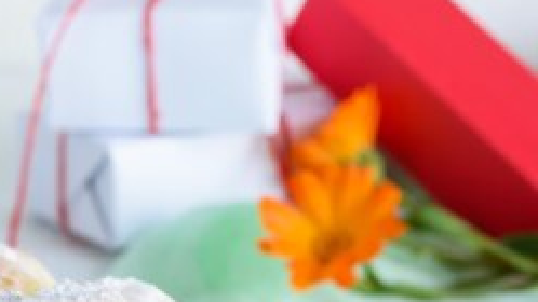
the white gift box at (143, 180) distance from viewpoint:
0.99 m
